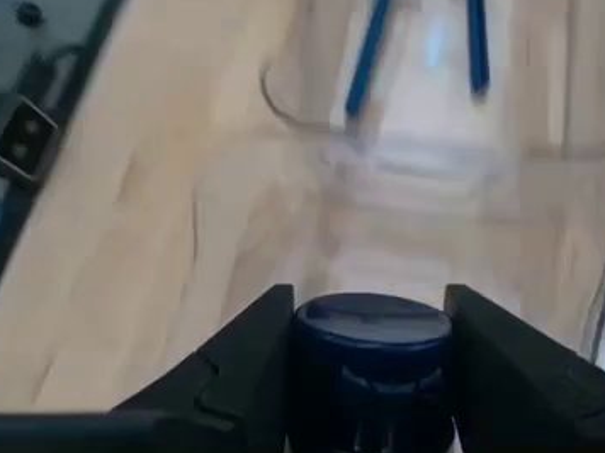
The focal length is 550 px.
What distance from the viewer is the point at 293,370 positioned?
3.54 inches

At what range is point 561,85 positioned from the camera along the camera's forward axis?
34.3cm

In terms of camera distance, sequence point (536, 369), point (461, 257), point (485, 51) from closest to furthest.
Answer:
point (536, 369) < point (461, 257) < point (485, 51)

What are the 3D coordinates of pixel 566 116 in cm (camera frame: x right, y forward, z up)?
(16.5, 33.5, 6.9)

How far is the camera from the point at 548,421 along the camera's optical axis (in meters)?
0.062

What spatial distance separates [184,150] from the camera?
376mm

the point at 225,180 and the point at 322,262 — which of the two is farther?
the point at 225,180

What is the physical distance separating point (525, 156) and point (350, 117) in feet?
0.370

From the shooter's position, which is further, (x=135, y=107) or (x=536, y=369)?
(x=135, y=107)

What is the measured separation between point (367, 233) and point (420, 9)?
17.1 centimetres

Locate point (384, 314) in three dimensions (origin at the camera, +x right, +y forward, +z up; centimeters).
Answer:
(1.4, 9.5, -1.5)

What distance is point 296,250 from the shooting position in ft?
1.102

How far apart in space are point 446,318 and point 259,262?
0.249m

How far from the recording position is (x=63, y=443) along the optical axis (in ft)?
0.114

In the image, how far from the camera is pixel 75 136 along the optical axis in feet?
1.300

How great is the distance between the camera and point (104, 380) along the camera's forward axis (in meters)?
0.328

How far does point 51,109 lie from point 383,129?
0.760 ft

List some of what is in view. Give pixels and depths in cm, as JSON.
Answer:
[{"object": "dark blue tube", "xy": [373, 396], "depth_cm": 8.4}]
